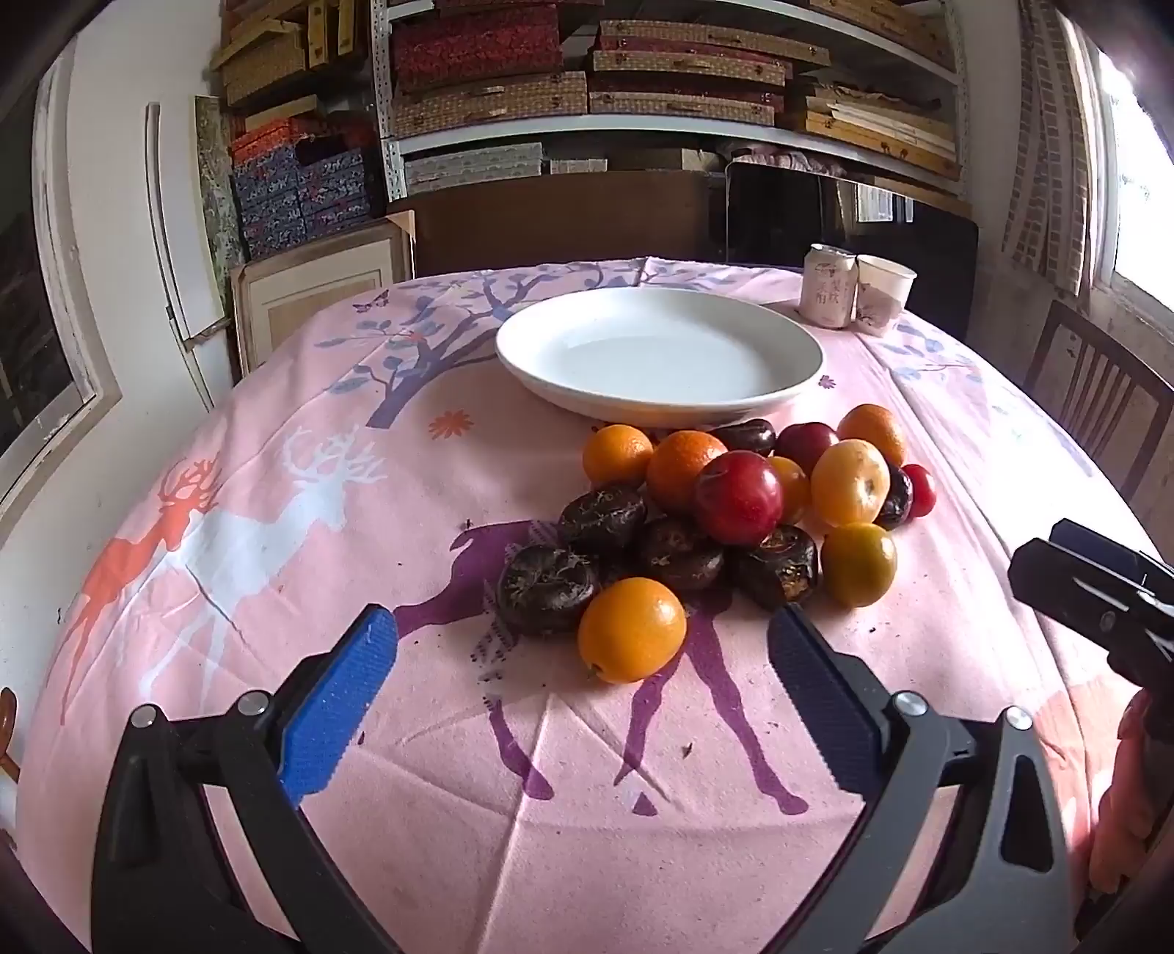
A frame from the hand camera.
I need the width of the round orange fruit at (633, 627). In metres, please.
Somewhere near 0.039 m.
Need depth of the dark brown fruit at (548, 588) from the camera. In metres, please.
Estimated at 0.170 m.
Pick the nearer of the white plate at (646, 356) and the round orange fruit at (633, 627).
The closer one is the round orange fruit.
